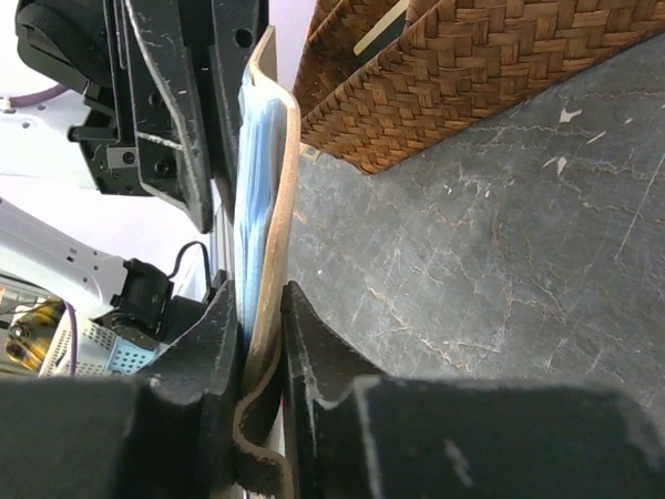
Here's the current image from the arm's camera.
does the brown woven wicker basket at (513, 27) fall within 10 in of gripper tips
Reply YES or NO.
YES

